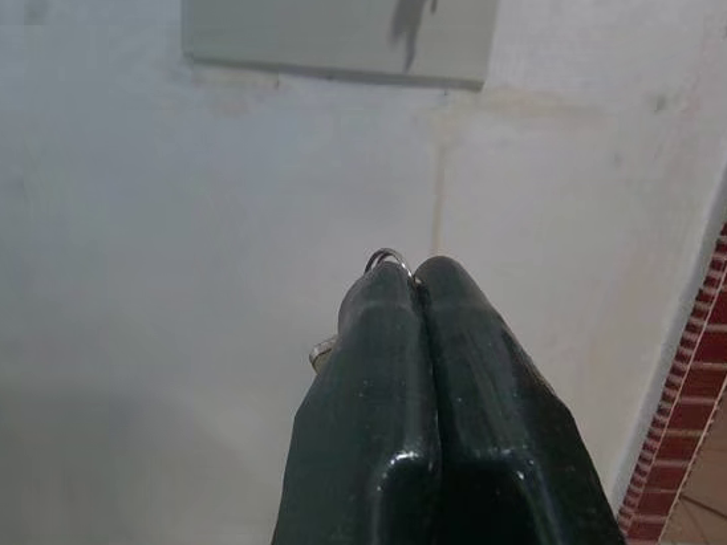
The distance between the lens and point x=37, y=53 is 20.0 inches.
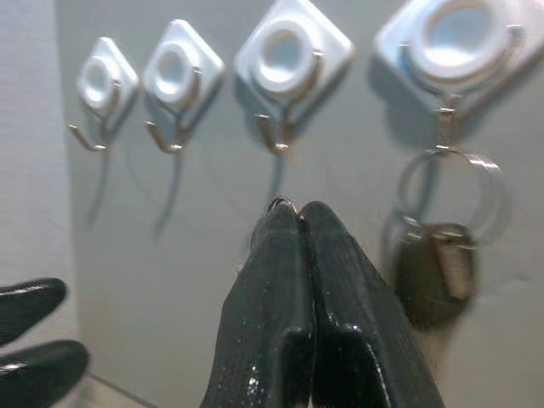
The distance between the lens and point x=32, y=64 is 9.1 inches.
